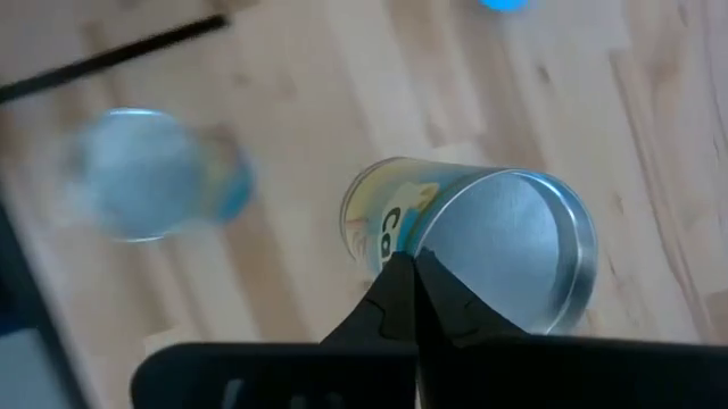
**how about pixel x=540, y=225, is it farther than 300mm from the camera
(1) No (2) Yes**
1

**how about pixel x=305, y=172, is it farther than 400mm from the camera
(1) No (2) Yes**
1

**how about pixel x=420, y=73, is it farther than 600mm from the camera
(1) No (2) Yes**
1

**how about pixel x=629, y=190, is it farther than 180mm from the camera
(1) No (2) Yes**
2

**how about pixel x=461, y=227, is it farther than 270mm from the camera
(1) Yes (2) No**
2

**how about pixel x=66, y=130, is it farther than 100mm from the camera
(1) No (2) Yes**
2

